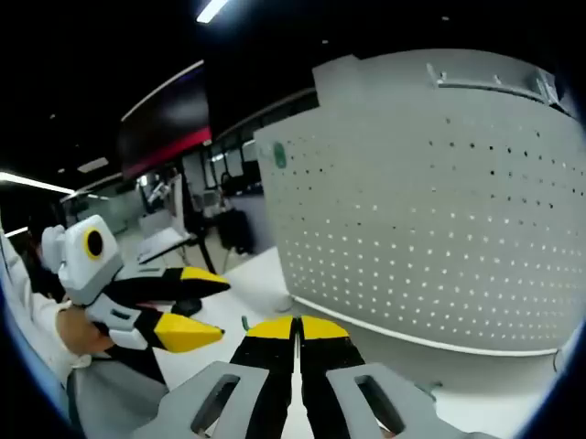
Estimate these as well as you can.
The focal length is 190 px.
the surface at column 170, row 129 camera distance (millimeters): 536
depth reading for the surface at column 372, row 348 (millimeters): 266
camera-to-surface at column 282, row 188 distance (millimeters): 338
camera range to the surface at column 422, row 229 (millimeters): 202
